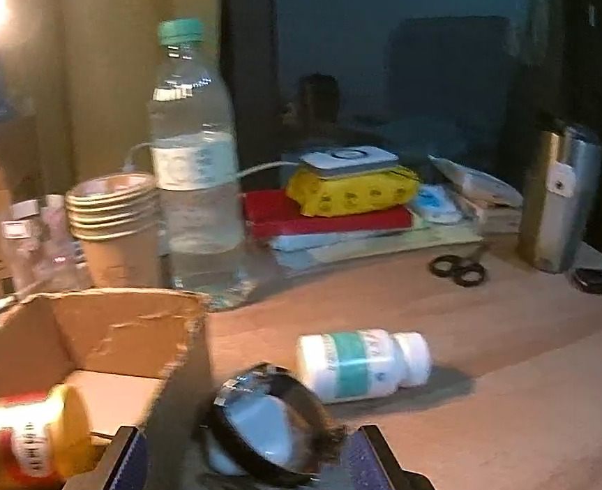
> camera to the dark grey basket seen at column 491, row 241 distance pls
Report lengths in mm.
Not in this picture
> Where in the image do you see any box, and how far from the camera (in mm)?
column 114, row 339, 258 mm
